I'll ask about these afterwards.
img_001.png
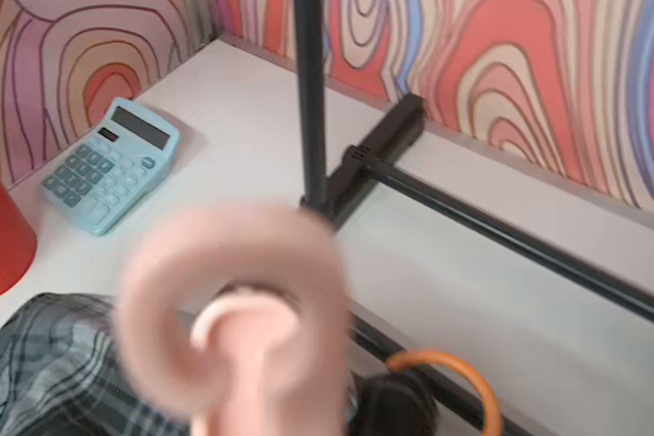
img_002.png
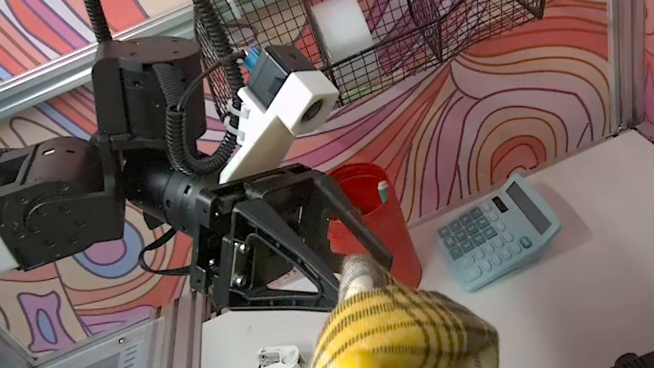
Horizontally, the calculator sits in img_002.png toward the right.
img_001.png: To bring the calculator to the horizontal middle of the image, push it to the right.
